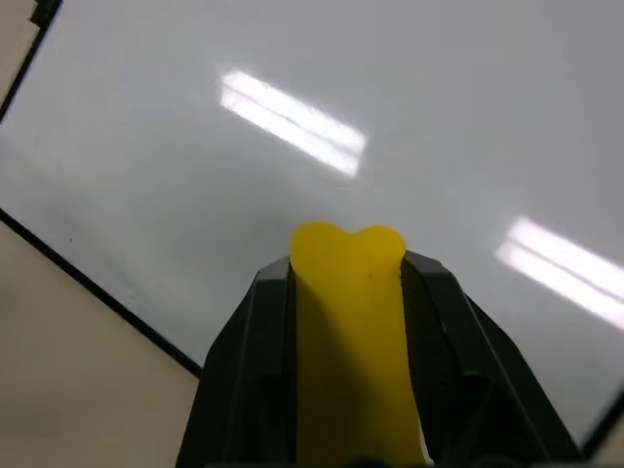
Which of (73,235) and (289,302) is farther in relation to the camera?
(73,235)

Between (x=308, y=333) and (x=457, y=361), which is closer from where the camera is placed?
(x=457, y=361)

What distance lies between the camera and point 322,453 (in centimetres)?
7.9

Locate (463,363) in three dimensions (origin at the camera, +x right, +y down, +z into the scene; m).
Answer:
(0.026, 0.021, 0.063)

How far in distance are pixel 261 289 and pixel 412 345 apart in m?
0.035

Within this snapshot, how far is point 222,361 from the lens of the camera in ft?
0.217

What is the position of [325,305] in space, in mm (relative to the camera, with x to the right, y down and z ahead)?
(4, 17, 90)

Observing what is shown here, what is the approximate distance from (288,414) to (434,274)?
40 millimetres

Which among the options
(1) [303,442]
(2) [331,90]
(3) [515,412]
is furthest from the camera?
(2) [331,90]

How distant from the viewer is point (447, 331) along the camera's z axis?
6.7 cm

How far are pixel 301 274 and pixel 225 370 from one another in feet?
0.112

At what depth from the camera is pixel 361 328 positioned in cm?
8.9

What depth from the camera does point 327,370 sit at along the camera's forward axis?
0.085 metres

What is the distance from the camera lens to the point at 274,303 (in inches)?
2.87

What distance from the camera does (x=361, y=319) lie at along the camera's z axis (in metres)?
0.089

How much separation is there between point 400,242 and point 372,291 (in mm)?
15

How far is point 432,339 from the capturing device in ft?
0.235

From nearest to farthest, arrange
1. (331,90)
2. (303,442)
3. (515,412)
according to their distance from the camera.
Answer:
1. (515,412)
2. (303,442)
3. (331,90)

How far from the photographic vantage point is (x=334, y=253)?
95 mm

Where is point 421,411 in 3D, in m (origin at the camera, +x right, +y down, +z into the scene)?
(0.023, 0.036, 0.076)

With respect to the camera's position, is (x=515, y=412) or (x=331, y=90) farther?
(x=331, y=90)

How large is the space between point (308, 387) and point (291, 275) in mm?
25
